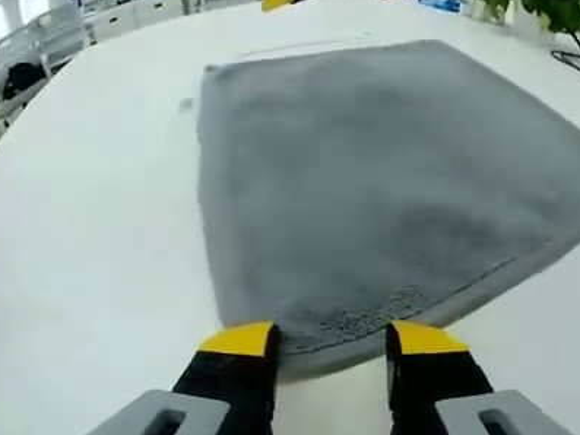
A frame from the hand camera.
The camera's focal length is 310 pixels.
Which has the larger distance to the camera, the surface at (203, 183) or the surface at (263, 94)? The surface at (263, 94).
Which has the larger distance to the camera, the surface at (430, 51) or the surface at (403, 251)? The surface at (430, 51).
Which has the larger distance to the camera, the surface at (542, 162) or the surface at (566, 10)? The surface at (566, 10).
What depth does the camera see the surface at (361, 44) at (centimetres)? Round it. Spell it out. Forty-one centimetres.
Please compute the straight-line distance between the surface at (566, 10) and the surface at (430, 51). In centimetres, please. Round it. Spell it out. Forty-seven centimetres.
